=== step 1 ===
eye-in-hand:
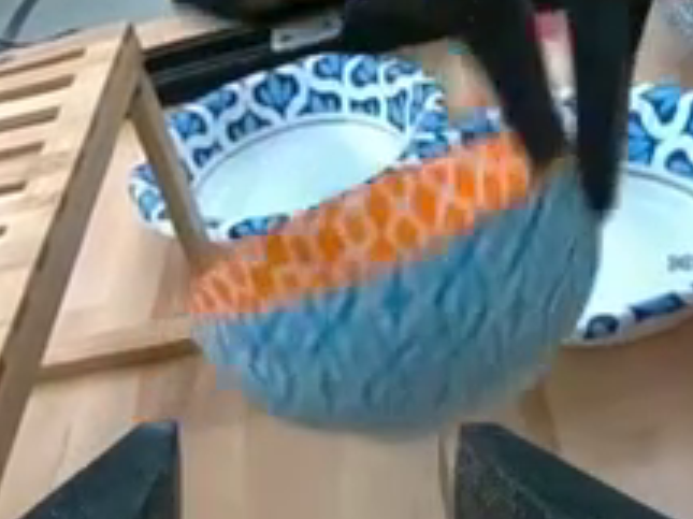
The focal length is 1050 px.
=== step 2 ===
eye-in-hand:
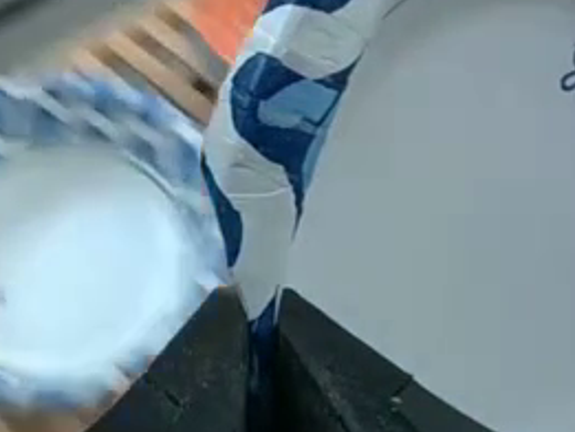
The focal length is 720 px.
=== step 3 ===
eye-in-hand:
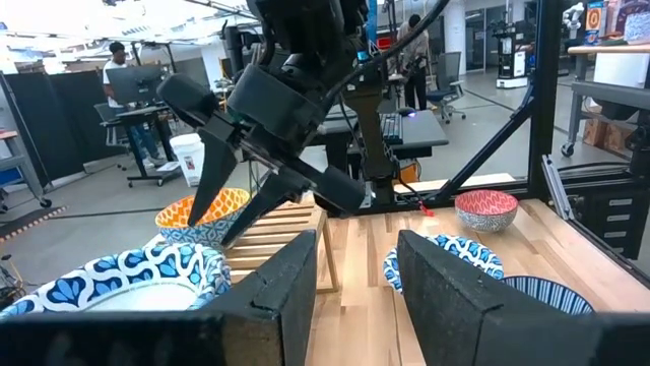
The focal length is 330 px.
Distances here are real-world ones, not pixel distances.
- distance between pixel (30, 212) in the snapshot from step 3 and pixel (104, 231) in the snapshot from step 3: 147 cm
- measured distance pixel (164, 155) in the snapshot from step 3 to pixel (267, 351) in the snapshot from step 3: 485 cm
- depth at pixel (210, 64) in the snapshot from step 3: 502 cm
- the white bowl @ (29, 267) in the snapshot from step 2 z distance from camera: 34 cm
